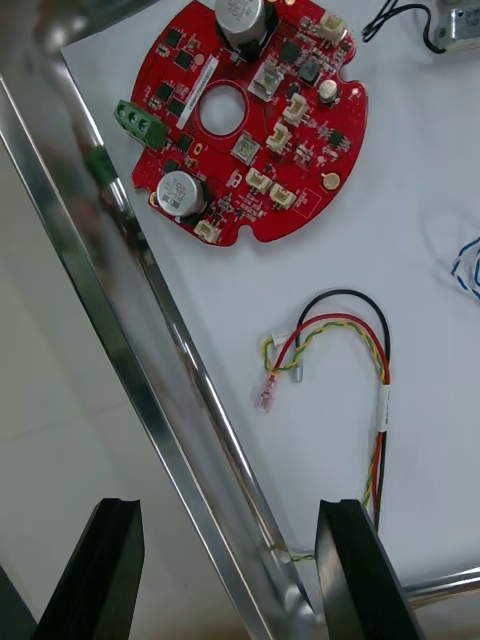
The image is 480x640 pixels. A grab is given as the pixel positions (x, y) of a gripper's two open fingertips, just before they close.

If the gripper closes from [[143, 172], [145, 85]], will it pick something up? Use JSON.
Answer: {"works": true}

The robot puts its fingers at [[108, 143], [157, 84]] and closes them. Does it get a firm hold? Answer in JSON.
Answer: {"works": true}

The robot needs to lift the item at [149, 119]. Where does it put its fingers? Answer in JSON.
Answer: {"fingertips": [[122, 163], [169, 91]]}

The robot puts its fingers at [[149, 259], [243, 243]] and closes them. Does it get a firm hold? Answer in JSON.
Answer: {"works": false, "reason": "slips"}

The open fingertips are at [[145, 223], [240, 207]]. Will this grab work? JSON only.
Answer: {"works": true}

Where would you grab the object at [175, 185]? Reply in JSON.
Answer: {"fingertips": [[148, 224], [238, 200]]}

